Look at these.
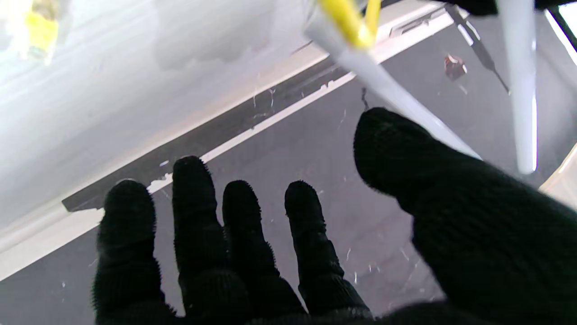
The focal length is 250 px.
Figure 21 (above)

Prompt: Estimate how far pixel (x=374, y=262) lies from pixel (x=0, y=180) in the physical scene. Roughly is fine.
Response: 21 inches

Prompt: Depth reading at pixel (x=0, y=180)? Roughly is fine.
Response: 9 inches

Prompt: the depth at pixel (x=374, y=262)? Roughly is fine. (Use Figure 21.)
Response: 18 inches

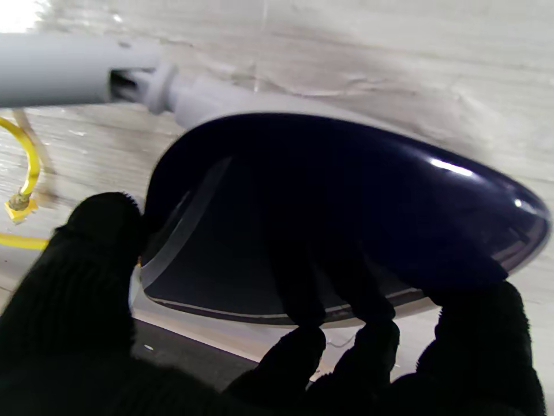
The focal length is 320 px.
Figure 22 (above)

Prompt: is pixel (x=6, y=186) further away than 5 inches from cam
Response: Yes

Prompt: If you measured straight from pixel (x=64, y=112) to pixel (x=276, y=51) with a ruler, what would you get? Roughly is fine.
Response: 4 inches

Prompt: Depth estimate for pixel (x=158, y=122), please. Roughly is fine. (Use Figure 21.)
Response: 14 inches

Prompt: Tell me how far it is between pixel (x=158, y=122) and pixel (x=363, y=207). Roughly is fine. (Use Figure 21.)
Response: 15 inches

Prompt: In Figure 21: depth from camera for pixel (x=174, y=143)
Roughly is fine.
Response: 16 inches

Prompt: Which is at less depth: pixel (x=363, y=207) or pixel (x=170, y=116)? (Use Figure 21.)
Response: Pixel (x=170, y=116)

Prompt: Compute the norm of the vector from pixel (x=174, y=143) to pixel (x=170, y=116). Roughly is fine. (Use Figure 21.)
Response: 3 inches

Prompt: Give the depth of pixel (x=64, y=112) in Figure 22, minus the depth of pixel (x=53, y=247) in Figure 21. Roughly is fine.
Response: -9 inches

